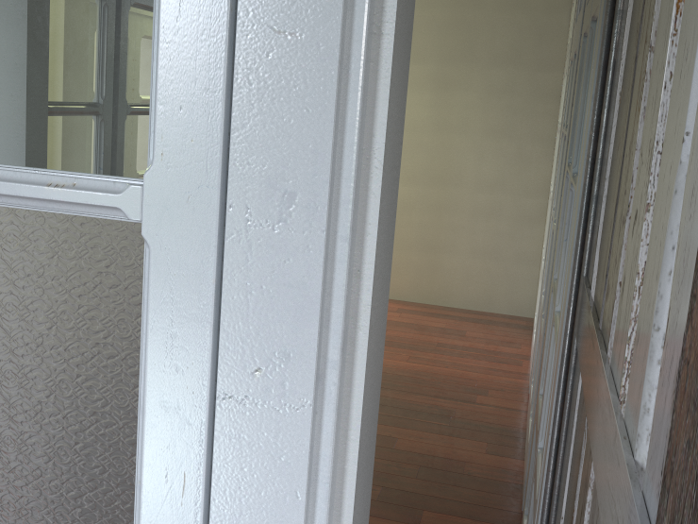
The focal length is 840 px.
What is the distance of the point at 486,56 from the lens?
22.4 ft

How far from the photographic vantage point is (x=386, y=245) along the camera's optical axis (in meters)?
0.80

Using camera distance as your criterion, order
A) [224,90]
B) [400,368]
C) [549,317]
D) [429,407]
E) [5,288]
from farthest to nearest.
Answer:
[400,368] → [429,407] → [549,317] → [5,288] → [224,90]

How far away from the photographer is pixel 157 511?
0.83 metres

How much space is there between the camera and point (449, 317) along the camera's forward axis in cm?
689

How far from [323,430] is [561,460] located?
111 cm

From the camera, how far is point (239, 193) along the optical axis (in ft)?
2.42

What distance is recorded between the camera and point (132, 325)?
81cm

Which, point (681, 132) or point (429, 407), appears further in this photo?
point (429, 407)

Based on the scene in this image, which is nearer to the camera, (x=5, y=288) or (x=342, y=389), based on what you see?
(x=342, y=389)

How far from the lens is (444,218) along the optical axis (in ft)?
23.4

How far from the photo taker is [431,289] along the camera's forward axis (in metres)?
7.27

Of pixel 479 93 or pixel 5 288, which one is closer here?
pixel 5 288

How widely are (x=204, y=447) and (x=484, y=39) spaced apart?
645 cm

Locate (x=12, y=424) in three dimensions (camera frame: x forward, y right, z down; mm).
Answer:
(866, -353, 171)

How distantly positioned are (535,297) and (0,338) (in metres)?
6.52

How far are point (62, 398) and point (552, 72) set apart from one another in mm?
6420

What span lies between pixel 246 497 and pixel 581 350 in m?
0.86

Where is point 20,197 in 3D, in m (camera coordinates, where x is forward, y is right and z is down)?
(0.81, -0.32, -0.06)

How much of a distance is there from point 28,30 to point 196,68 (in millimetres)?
185

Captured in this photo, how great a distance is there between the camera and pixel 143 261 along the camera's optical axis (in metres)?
0.80

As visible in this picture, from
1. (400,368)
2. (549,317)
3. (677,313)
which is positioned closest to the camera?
(677,313)

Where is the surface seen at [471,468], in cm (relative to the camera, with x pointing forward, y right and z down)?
(407, 58, 99)
